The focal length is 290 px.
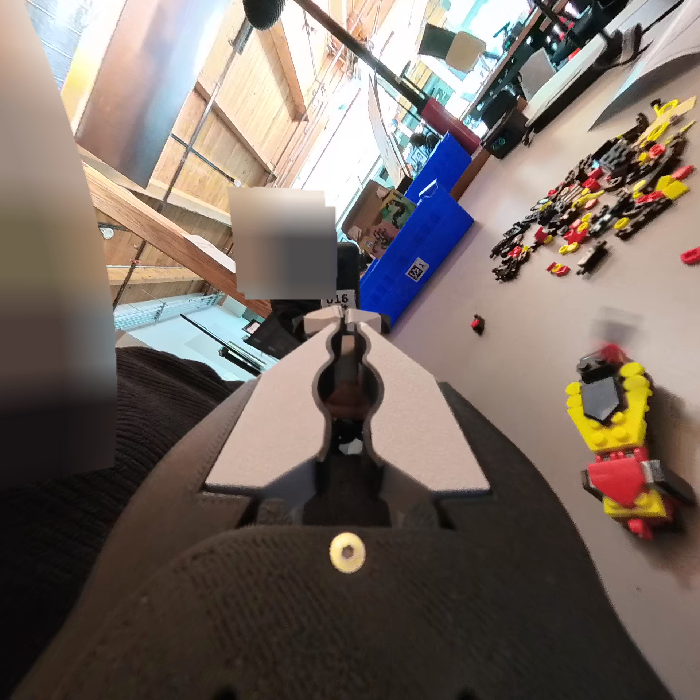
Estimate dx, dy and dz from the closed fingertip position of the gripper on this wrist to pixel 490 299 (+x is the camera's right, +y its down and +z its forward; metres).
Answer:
(0.150, -0.039, 0.160)

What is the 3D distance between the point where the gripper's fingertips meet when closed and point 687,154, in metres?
0.252

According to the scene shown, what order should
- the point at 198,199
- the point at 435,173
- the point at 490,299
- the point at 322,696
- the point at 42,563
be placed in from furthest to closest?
the point at 198,199
the point at 435,173
the point at 490,299
the point at 42,563
the point at 322,696

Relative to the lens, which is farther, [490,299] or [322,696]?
[490,299]

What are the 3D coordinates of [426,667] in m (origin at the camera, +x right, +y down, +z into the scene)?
(0.010, 0.042, 0.039)

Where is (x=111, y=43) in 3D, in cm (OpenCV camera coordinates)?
(-151.8, -194.8, 186.5)

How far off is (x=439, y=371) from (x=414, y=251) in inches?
12.97

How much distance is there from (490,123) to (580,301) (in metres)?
0.658

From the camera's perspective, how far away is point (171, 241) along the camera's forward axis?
197.7 centimetres

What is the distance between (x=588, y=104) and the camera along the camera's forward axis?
1.299 ft

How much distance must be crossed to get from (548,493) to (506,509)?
1.1 centimetres

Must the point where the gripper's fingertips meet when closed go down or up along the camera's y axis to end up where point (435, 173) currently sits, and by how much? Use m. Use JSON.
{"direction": "up", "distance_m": 0.488}

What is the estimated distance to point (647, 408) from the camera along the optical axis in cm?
11.7

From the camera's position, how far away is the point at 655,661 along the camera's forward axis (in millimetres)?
88

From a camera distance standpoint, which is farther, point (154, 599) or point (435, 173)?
point (435, 173)

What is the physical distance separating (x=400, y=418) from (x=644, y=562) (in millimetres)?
105

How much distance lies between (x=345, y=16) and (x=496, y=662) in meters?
7.000

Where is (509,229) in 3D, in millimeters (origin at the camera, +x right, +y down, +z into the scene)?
(207, -156, 381)

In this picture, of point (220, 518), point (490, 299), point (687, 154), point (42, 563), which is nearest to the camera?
point (220, 518)

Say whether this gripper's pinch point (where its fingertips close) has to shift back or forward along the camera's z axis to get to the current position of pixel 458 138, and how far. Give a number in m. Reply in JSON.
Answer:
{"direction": "forward", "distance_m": 0.751}

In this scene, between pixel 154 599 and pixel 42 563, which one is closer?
pixel 154 599

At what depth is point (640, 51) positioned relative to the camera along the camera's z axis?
34.0cm

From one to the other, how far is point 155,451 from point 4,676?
0.390 ft

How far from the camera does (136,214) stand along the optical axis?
1.933 m

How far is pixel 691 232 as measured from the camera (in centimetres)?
15.8

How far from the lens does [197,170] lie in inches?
165.40

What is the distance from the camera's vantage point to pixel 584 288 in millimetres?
203
